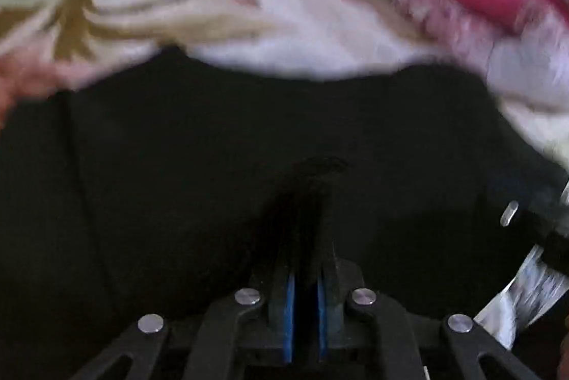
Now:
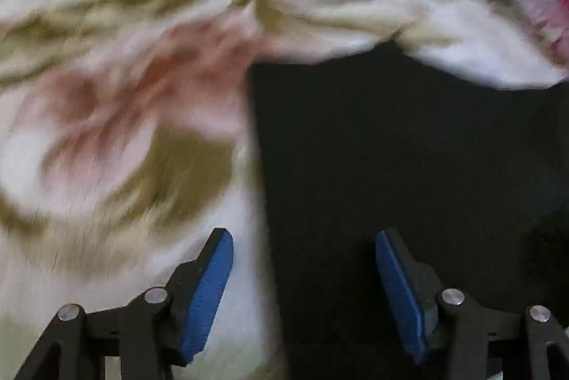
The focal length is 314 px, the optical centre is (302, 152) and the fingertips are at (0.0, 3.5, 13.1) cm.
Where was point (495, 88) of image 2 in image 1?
[313, 80]
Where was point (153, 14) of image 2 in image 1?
out of view
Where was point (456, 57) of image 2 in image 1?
[269, 49]
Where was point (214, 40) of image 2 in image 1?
[9, 73]
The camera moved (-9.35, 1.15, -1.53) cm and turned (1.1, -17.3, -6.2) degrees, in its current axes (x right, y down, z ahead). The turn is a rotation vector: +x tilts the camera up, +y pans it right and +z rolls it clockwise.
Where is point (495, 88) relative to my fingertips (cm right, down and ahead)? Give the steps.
Match in image 1: (313, 80)
Lens distortion: too large to triangulate
Depth ~ 22.0 cm
Right of the camera ~ 15.9 cm
Down from the camera ~ -5.3 cm
From the fingertips = (right, down, depth) - fingertips = (15.9, -5.3, 22.0) - (0.0, 3.5, 13.1) = (15.9, -8.8, 8.9) cm
If I closed now, would that point be between the fingertips? no
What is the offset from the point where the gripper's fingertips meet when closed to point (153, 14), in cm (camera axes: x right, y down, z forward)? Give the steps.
Match in image 1: out of view, so can't triangulate
Depth ~ 26.4 cm
Right of the camera ~ -14.8 cm
Down from the camera ~ -13.7 cm
From the fingertips = (right, down, depth) - fingertips = (-14.8, -13.7, 26.4) - (0.0, 3.5, 13.1) = (-14.8, -17.2, 13.3) cm
If I closed now, would that point be between the fingertips? no
